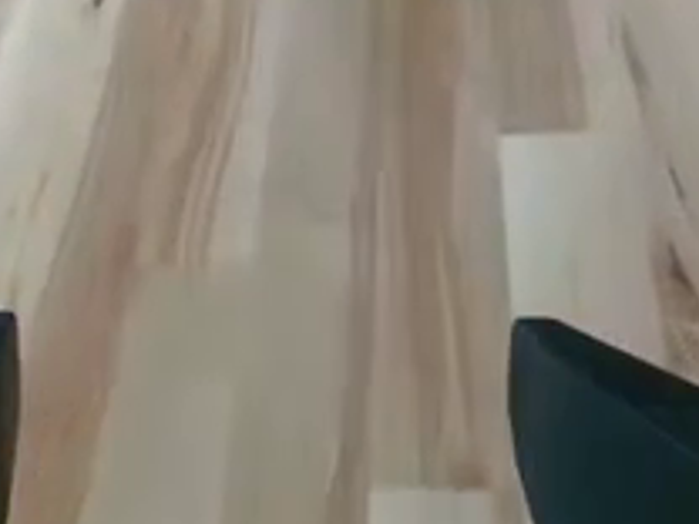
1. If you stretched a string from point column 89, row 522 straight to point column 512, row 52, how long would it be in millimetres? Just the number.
245
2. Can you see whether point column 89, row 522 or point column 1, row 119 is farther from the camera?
point column 1, row 119
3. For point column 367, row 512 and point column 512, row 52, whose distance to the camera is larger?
point column 512, row 52
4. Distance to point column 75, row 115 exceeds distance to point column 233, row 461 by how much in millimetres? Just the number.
114
